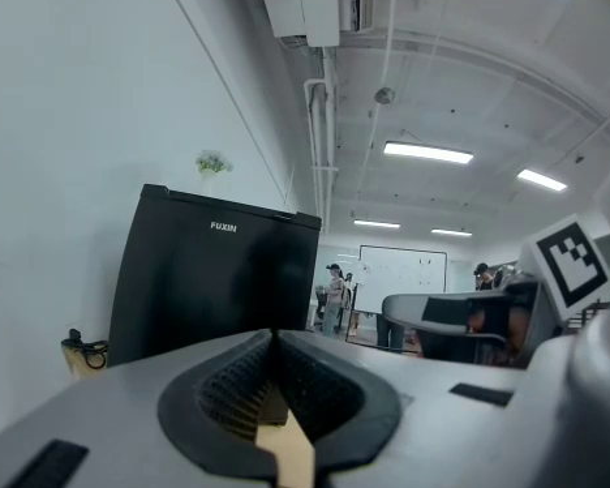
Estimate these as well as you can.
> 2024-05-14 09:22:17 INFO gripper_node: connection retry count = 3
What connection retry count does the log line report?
The log line reports a connection retry count of 3.
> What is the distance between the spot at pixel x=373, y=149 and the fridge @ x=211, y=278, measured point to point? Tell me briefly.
approx 381.7 cm
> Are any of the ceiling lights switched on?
Yes, several of the ceiling lights are switched on.
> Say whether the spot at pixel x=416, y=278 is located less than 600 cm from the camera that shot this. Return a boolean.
True
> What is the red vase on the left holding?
The vase is white rather than red, and it holds a small green plant or flowers.
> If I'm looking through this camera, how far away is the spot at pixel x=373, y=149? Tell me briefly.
The camera is 337.9 cm from the spot at pixel x=373, y=149.
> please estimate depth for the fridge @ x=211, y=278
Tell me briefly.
About 34.5 cm from the camera.
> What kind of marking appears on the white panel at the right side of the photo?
The panel bears a black-and-white square fiducial marker with a blocky pattern.
